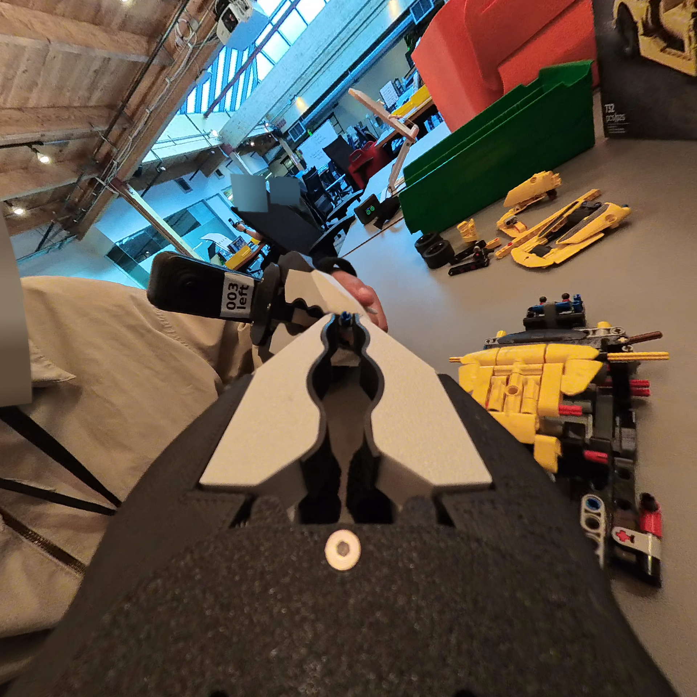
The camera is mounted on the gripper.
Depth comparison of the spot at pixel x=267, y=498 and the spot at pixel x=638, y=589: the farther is the spot at pixel x=638, y=589.
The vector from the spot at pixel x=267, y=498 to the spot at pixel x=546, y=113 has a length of fifty-seven centimetres.
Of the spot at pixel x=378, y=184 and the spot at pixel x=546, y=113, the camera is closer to the spot at pixel x=546, y=113.
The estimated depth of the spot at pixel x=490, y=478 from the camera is six centimetres.
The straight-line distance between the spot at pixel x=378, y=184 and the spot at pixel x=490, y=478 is one hundred fifty-five centimetres.
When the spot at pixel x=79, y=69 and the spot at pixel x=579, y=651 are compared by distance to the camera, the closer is the spot at pixel x=579, y=651.
